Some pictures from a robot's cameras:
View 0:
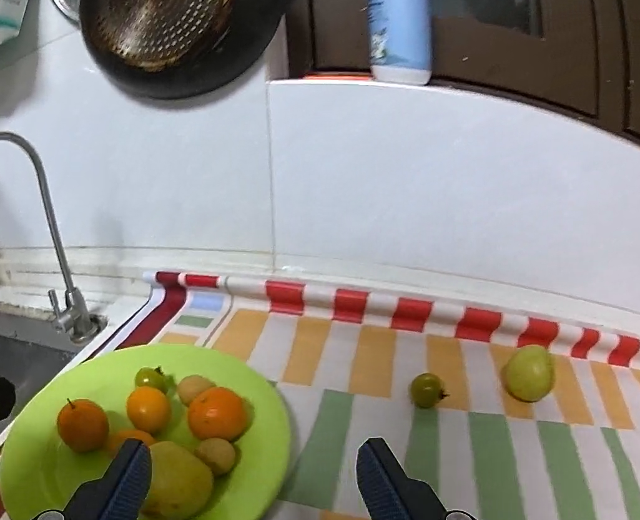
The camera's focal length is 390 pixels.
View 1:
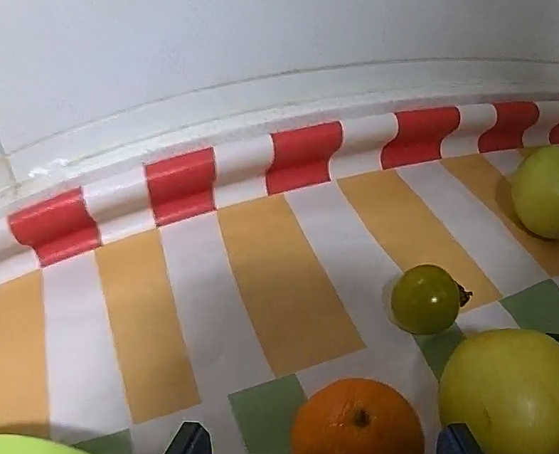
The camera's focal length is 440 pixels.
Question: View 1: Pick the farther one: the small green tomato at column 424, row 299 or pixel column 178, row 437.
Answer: small green tomato at column 424, row 299

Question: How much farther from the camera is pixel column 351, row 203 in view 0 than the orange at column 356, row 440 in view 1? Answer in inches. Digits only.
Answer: 11.0

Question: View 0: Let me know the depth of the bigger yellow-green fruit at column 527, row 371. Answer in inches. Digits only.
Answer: 11.5

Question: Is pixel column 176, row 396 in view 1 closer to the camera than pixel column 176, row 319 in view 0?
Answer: yes

